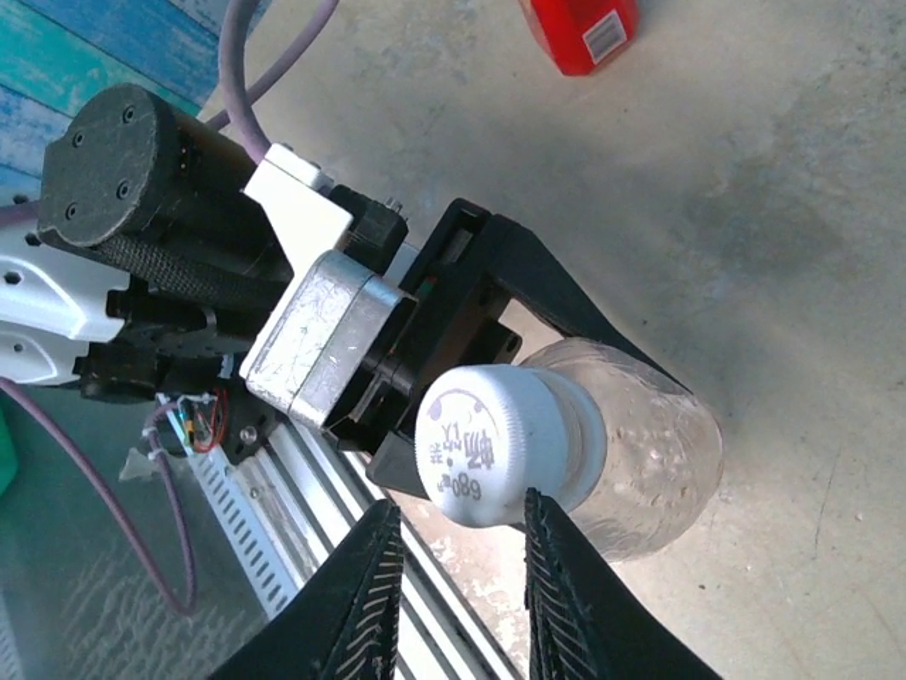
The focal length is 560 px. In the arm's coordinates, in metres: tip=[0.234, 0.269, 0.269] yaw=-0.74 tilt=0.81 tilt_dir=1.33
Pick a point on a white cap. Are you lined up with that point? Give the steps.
White cap: pixel (507, 441)
Going straight down, the gripper lands at: (475, 522)
Offset right in the picture ≈ 0.008 m
Offset up in the picture ≈ 0.014 m
Picture right, in the arm's axes = (cos(yaw), sin(yaw)) = (cos(-0.74), sin(-0.74)) = (0.738, -0.674)
Picture up, in the arm's axes = (-sin(yaw), cos(yaw)) = (0.674, 0.738)
Move = offset right × picture right + offset up × picture up = 0.008 × (0.738, -0.674) + 0.014 × (0.674, 0.738) = (0.015, 0.005) m
Goal = tip + move = (0.234, 0.269) + (0.015, 0.005) = (0.249, 0.274) m
Length of the move = √(0.015² + 0.005²) = 0.016 m
Lined up (within 0.02 m)? 0.016 < 0.02, so yes
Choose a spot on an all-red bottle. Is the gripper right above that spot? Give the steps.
All-red bottle: pixel (582, 30)
Going straight down, the gripper lands at: (475, 522)
Offset right in the picture ≈ -0.021 m, ignoring height (the point only appears right of the landing spot because of the viewpoint)
Offset up in the picture ≈ 0.272 m
Picture right, in the arm's axes = (cos(yaw), sin(yaw)) = (cos(-0.74), sin(-0.74)) = (0.738, -0.674)
Picture up, in the arm's axes = (-sin(yaw), cos(yaw)) = (0.674, 0.738)
Move = offset right × picture right + offset up × picture up = -0.021 × (0.738, -0.674) + 0.272 × (0.674, 0.738) = (0.168, 0.215) m
Goal = tip + move = (0.234, 0.269) + (0.168, 0.215) = (0.402, 0.484) m
Length of the move = √(0.168² + 0.215²) = 0.273 m
Lined up (within 0.02 m)? 0.273 ≥ 0.02, so no
